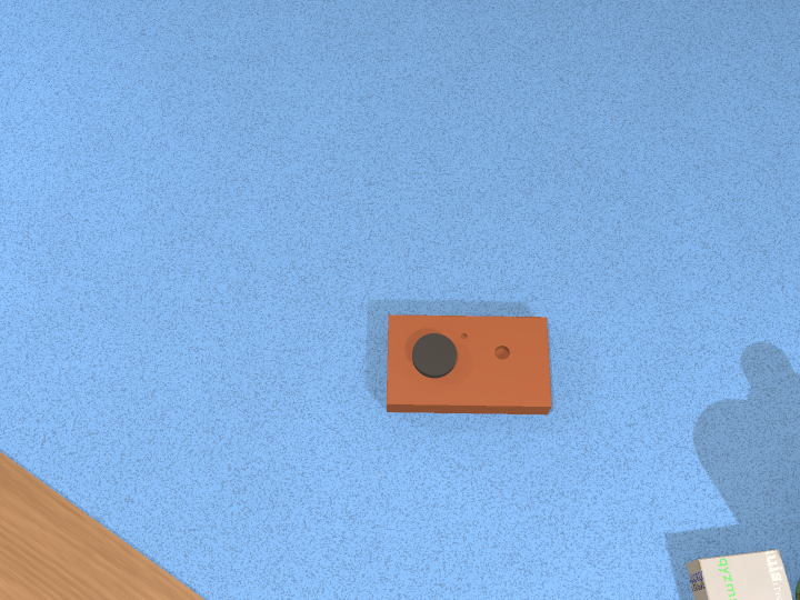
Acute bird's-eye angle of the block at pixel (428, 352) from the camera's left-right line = 1 degree
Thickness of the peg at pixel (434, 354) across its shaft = 1.3in
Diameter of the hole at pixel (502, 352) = 0.4in
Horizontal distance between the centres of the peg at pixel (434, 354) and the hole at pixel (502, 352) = 2.0in
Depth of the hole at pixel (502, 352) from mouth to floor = 0.2in
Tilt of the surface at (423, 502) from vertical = 90 degrees
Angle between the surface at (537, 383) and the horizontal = 0 degrees
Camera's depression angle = 67 degrees
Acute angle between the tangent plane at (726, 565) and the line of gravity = 90 degrees
